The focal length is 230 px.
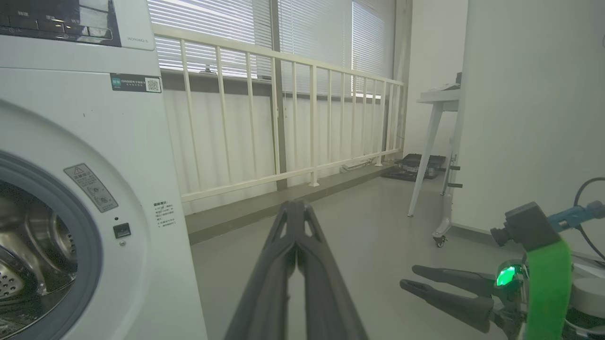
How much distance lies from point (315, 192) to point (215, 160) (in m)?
0.753

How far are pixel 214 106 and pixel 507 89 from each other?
1.347 metres

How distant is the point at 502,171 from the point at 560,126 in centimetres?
24.9

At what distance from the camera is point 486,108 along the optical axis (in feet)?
3.051

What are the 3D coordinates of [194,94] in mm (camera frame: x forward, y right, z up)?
(1217, -557, 366)

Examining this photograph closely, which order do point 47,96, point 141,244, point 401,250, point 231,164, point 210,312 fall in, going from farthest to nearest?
point 231,164, point 401,250, point 210,312, point 141,244, point 47,96

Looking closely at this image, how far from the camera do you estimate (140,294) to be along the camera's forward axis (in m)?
0.393

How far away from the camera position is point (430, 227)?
4.155ft

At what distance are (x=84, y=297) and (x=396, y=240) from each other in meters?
1.161

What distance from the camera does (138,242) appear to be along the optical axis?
38.6 centimetres

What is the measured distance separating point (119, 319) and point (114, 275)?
0.268 feet

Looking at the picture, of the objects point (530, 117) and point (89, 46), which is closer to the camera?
point (89, 46)

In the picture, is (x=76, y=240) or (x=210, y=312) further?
(x=210, y=312)

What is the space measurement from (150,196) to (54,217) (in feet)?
0.414

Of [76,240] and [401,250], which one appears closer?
[76,240]

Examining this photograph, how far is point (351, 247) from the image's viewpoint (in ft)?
3.695

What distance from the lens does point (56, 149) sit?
0.298 meters

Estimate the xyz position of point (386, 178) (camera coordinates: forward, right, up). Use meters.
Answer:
(2.283, 0.831, -0.143)

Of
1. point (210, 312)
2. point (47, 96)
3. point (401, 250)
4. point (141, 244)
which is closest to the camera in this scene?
point (47, 96)

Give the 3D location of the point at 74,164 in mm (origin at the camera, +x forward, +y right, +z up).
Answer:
(314, -316, 0)

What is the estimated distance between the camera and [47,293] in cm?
32.7

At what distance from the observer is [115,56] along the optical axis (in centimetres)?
32.4

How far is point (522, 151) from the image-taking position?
2.943 ft
